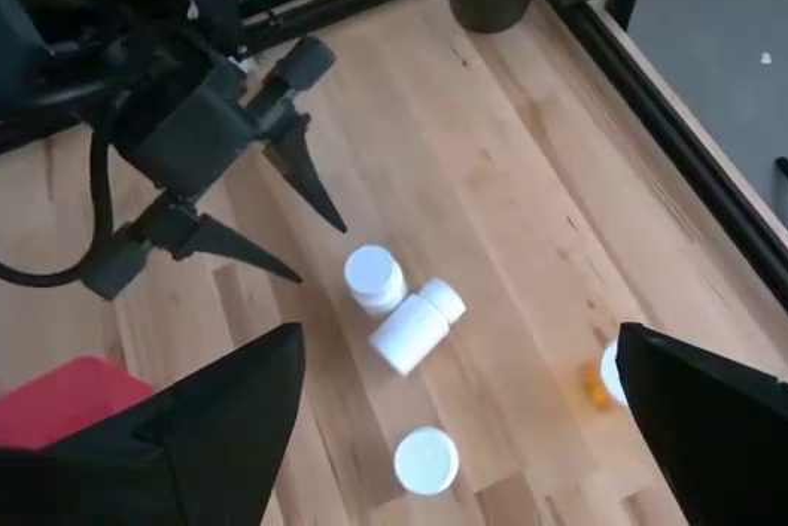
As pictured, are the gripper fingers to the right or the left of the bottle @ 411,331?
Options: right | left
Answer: right
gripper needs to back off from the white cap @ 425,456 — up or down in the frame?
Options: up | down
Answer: up
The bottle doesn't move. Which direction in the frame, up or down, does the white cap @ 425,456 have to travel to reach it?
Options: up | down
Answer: up
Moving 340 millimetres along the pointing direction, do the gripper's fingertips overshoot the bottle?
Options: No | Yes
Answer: Yes
